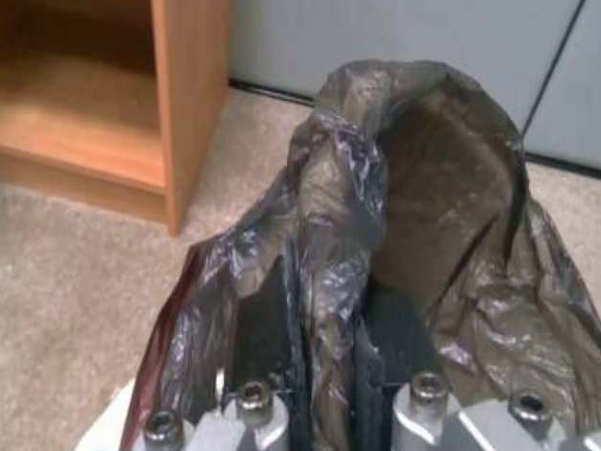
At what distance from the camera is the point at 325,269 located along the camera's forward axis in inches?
4.63

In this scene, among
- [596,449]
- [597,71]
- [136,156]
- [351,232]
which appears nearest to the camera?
[596,449]

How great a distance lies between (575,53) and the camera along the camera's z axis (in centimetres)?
81.7

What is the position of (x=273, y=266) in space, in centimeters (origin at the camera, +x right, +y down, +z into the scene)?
(-0.8, 0.9, 13.7)

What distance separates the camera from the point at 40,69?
789 mm

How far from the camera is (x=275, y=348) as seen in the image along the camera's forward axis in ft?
0.356

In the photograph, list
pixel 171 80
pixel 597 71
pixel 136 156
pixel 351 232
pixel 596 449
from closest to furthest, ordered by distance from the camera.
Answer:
pixel 596 449, pixel 351 232, pixel 171 80, pixel 136 156, pixel 597 71

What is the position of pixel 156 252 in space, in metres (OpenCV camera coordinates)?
(-0.212, 0.031, 0.692)

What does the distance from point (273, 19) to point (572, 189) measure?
596 millimetres

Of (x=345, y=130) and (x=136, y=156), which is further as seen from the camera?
(x=136, y=156)

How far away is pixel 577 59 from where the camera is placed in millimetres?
822

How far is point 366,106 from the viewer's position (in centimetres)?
15.1

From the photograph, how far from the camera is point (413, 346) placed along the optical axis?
0.110 meters

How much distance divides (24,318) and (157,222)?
0.214 meters

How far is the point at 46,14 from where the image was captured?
877 millimetres

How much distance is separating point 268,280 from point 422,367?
4.6 centimetres

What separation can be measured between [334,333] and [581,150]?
954 millimetres

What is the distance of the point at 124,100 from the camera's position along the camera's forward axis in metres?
0.779

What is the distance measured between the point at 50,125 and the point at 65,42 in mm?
179

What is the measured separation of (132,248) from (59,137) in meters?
0.173

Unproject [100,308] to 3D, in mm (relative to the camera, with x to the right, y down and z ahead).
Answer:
(-269, 84, 620)

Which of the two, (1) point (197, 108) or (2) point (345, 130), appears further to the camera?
(1) point (197, 108)

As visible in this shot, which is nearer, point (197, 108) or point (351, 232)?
point (351, 232)
